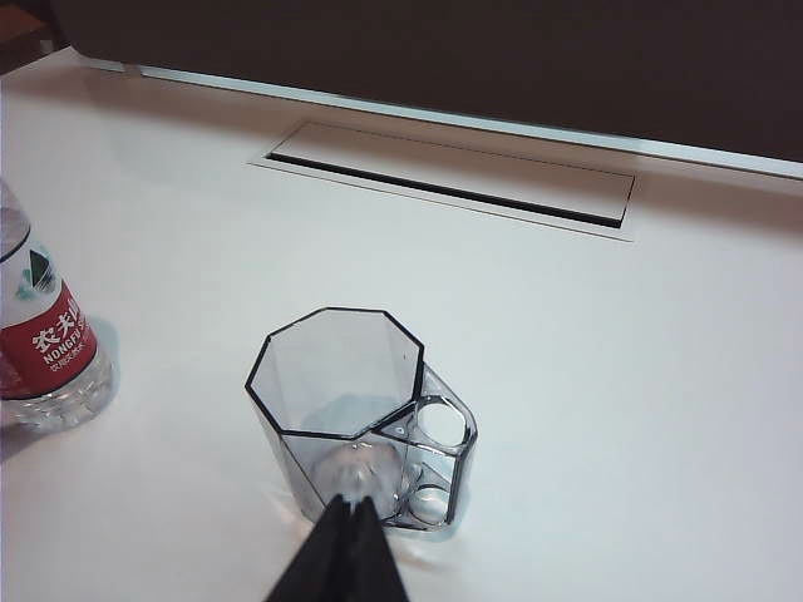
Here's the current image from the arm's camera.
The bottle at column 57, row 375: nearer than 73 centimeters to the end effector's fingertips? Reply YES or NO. YES
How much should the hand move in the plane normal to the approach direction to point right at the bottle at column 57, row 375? 20.1 centimeters to the left and 13.2 centimeters down
